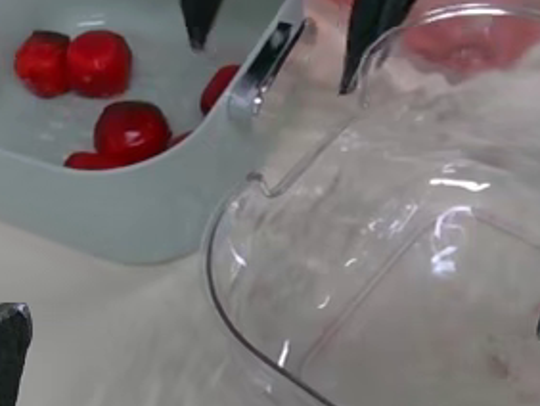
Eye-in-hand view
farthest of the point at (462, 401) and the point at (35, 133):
The point at (35, 133).
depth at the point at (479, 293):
273 mm.
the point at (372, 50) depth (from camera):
279 mm.
